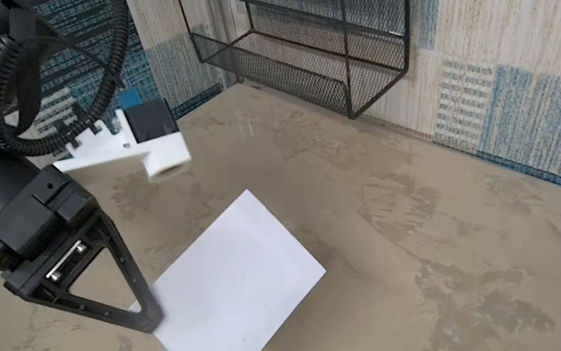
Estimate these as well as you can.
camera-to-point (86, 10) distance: 686 millimeters
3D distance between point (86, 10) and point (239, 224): 522 millimeters
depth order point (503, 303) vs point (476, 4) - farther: point (476, 4)
